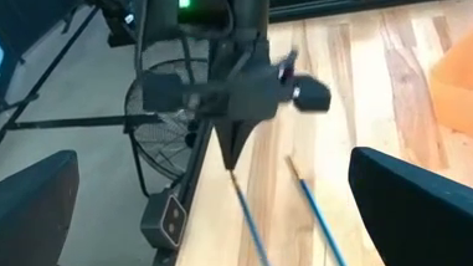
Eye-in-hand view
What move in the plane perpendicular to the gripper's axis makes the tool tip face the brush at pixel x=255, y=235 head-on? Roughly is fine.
right 2 inches and down 9 inches

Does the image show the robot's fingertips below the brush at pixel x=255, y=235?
no

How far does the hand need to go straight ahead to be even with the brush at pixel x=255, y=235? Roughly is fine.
10 inches

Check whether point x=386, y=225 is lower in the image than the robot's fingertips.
yes

